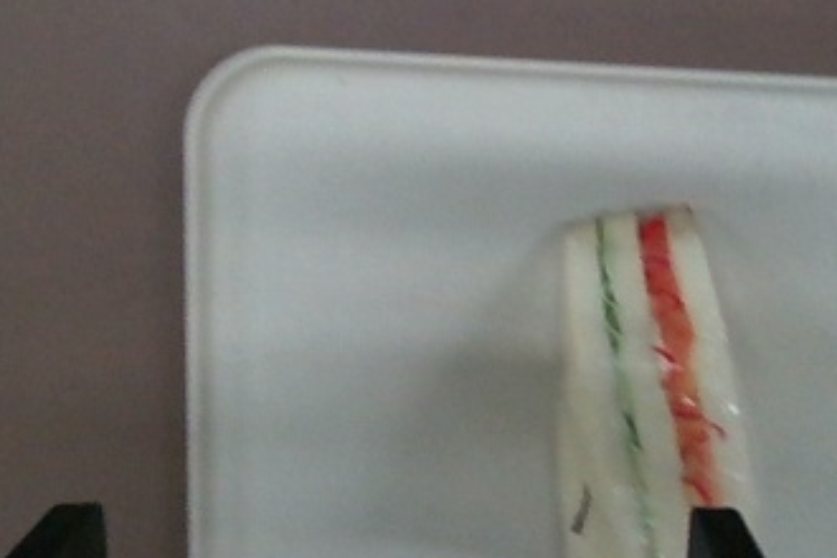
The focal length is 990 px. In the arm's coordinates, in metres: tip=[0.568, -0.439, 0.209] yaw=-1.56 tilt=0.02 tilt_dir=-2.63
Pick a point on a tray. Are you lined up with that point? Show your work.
Tray: at (343, 341)
Spot straight below the gripper: (437, 244)
Error right in the picture ≈ -0.036 m
Error up in the picture ≈ -0.038 m
Picture right, in the arm's axes = (cos(yaw), sin(yaw)) = (cos(-1.56), sin(-1.56)) = (0.011, -1.000)
Picture up, in the arm's axes = (-sin(yaw), cos(yaw)) = (1.000, 0.011)
Move = error right * picture right + error up * picture up = -0.036 * (0.011, -1.000) + (-0.038) * (1.000, 0.011) = (-0.038, 0.036) m
Goal = tip + move = (0.568, -0.439) + (-0.038, 0.036) = (0.530, -0.403) m
Distance to move = sqrt((-0.038)^2 + 0.036^2) = 0.052 m
Lined up (within 0.02 m)? 0.052 >= 0.02, so no
